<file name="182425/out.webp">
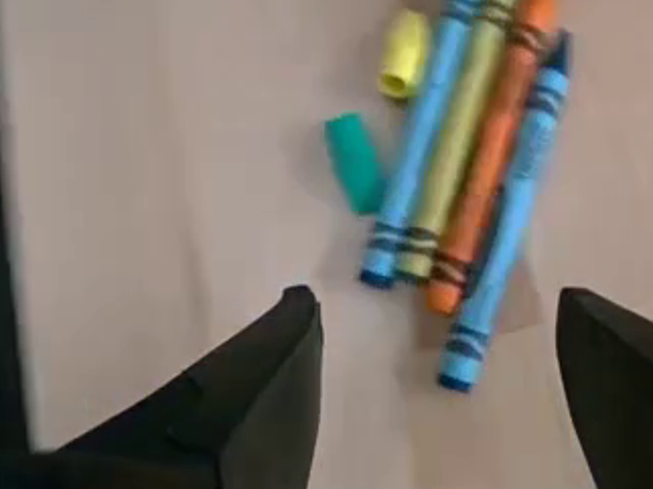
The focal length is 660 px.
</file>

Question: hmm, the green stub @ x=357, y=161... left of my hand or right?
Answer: Going by the photo, left.

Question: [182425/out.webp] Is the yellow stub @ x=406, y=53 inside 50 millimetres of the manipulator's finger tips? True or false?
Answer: false

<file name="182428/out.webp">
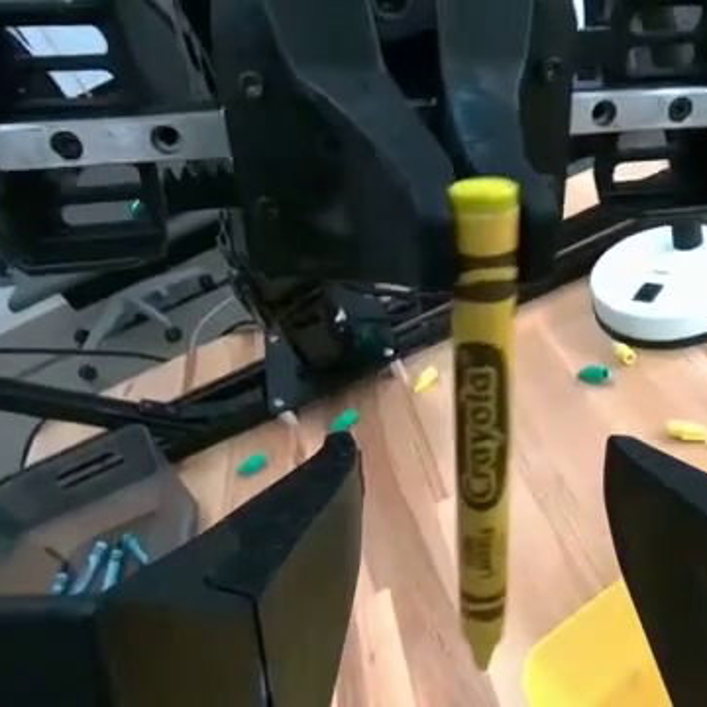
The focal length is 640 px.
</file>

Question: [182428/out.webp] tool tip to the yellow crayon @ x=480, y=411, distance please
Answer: 18 millimetres away.

